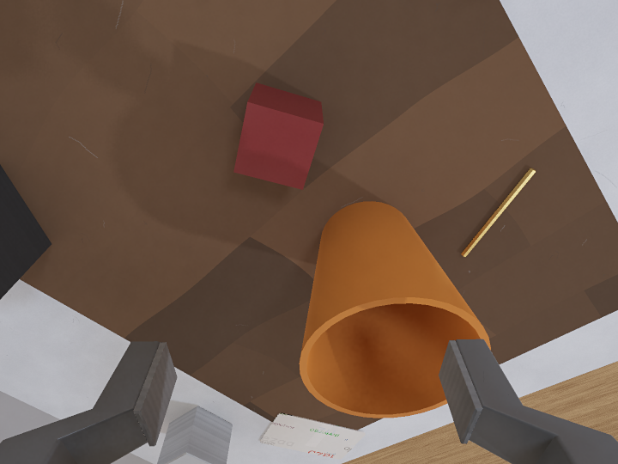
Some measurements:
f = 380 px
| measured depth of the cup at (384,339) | 21cm |
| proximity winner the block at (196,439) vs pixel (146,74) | pixel (146,74) |
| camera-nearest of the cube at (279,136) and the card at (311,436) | the cube |
